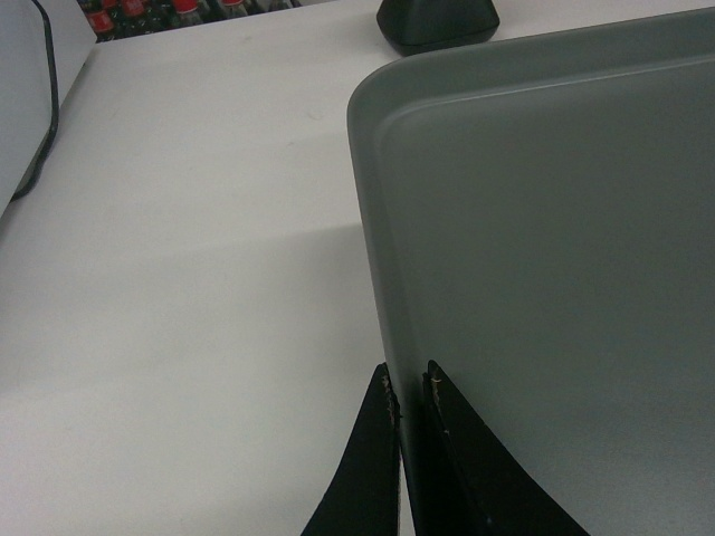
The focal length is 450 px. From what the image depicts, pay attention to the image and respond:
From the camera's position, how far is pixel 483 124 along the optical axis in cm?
16.1

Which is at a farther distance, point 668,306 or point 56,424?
point 56,424

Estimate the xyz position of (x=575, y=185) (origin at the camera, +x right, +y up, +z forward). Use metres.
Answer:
(0.064, 0.029, 0.139)

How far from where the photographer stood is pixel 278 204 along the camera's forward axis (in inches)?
10.70

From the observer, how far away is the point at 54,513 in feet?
0.59

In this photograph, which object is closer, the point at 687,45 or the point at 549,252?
the point at 549,252

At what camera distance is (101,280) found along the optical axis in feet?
0.82

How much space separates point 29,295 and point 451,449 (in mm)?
269

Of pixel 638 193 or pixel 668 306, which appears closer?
pixel 668 306

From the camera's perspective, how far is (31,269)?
0.863 ft

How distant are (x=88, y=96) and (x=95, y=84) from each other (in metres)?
0.02

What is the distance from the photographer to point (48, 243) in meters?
0.28

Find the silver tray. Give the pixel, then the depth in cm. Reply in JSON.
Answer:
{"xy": [559, 247], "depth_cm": 12.5}

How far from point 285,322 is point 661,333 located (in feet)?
0.51

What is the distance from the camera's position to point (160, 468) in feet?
0.60

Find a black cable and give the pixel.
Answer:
(54, 91)

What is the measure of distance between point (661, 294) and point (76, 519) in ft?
0.72

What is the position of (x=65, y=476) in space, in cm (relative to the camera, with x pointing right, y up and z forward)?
(-12.5, -8.2, 18.7)

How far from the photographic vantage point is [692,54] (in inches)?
6.68
